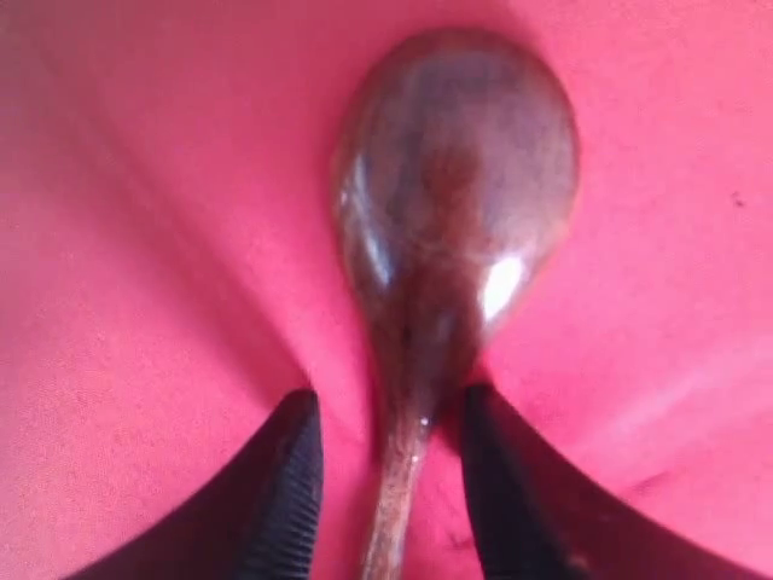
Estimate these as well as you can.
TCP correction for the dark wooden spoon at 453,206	Right: 0.009 m, up: 0.050 m.
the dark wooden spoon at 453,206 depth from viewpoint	0.091 m.
